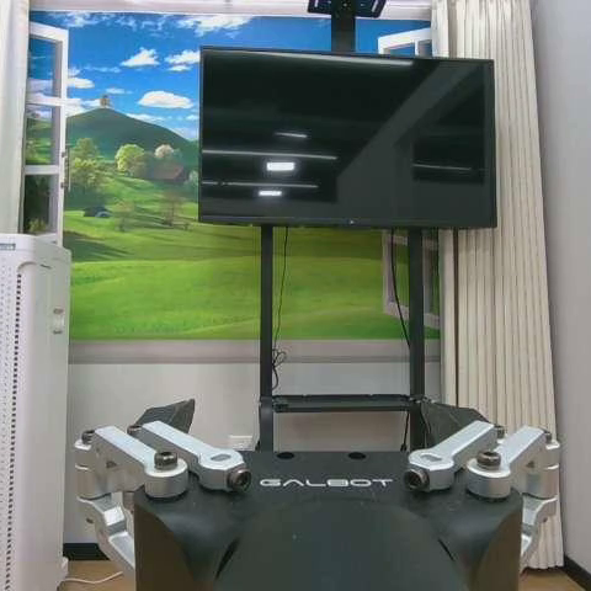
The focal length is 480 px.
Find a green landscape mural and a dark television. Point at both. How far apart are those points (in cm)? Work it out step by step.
Green landscape mural: pixel (145, 246), depth ≈ 173.2 cm
Dark television: pixel (347, 138), depth ≈ 152.3 cm
Offset across the image ≈ 76.8 cm
Depth offset = 173.2 - 152.3 = 20.9 cm
Total distance = sqrt(offset across the image^2 + depth offset^2) = sqrt(76.8^2 + 20.9^2) = 79.6 cm
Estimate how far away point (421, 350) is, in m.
1.644
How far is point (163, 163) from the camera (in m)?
1.747
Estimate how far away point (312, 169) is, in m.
1.511
